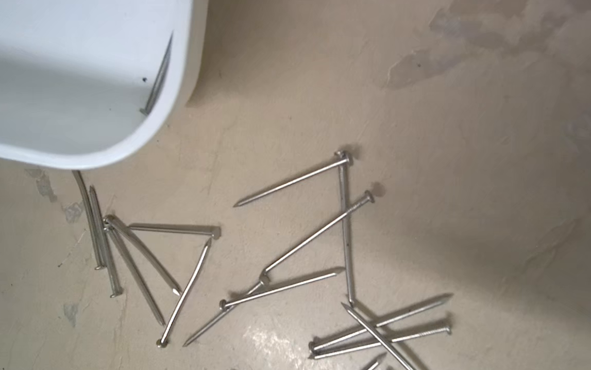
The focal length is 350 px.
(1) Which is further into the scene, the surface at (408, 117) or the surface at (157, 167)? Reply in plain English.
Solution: Seen from the camera, of the surface at (408, 117) and the surface at (157, 167) the further one is the surface at (157, 167).
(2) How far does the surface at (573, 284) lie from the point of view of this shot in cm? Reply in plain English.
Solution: The surface at (573, 284) lies at roughly 13.5 centimetres from the camera.
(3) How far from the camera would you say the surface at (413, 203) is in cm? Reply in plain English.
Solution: Relative to the camera, the surface at (413, 203) sits at a depth of 16.4 centimetres.
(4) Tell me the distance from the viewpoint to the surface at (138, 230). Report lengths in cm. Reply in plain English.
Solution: The distance from the camera to the surface at (138, 230) comes out to 23.4 centimetres.
